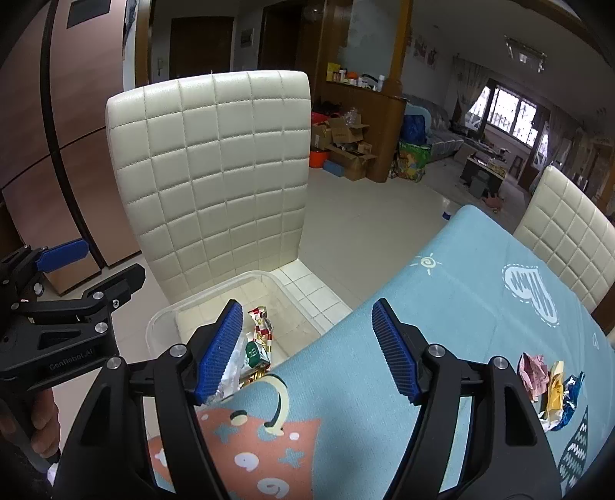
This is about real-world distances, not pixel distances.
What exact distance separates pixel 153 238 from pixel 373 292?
1083 millimetres

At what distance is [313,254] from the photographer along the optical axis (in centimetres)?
137.0

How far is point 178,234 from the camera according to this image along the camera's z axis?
0.400m

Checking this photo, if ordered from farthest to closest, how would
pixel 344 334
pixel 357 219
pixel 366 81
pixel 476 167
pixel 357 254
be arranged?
pixel 476 167 > pixel 366 81 > pixel 357 219 > pixel 357 254 > pixel 344 334

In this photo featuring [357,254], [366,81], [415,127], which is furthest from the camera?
[415,127]

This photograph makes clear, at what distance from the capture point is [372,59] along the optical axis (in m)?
1.761

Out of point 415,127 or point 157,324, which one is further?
point 415,127

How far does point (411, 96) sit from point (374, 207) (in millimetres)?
2804

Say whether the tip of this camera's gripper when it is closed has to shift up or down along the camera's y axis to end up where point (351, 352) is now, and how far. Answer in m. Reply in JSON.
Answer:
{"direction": "down", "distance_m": 0.057}

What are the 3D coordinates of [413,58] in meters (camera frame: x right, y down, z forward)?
(1.690, -3.002, 2.596)

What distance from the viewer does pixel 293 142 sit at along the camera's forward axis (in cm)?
44.1

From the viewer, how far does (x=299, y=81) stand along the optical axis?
0.379 metres

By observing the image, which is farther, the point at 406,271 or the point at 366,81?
the point at 366,81

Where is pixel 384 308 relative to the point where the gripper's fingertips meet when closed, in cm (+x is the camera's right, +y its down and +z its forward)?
(3.3, -0.9, -3.1)

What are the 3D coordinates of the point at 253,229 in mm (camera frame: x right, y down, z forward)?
(-118, -39, 519)

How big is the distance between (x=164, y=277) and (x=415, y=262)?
0.462 meters

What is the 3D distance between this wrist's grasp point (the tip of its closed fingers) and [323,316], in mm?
459

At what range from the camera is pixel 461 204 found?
6.968ft

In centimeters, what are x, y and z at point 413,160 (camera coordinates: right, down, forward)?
(109.8, -88.9, 216.2)

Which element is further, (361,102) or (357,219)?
(361,102)

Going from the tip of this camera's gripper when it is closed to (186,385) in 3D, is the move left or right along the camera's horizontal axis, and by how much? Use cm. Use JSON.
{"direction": "left", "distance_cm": 3.9}

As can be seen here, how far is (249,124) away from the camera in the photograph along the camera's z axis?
0.376 m

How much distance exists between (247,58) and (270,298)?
3.699 m

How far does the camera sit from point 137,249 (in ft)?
3.801

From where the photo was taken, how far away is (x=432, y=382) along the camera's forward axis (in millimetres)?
56

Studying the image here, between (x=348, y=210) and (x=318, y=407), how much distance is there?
65.32 inches

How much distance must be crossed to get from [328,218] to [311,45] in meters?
1.859
